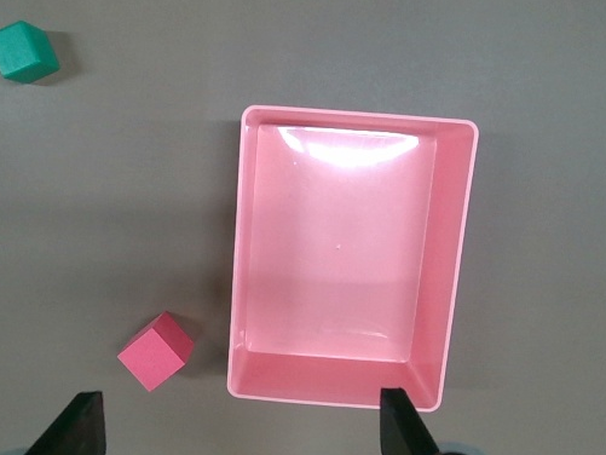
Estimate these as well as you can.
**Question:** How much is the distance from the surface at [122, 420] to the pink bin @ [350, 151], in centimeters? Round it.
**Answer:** roughly 48 cm

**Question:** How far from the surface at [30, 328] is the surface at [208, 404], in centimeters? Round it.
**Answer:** roughly 26 cm

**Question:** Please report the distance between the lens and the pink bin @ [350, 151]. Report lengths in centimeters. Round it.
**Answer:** roughly 58 cm

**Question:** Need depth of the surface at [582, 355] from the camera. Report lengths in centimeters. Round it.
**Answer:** roughly 63 cm

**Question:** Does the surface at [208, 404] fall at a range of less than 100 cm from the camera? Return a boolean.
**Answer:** true

